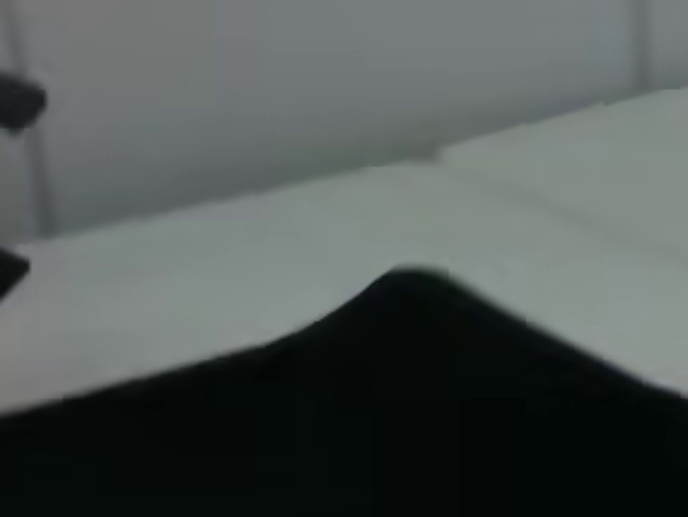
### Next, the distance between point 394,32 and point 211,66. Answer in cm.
The actual distance between point 394,32 and point 211,66 is close to 11.7 centimeters.

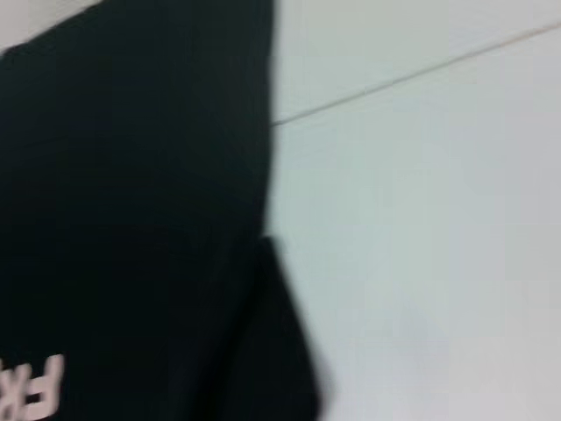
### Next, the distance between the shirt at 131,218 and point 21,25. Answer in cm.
The actual distance between the shirt at 131,218 and point 21,25 is close to 50.1 centimeters.

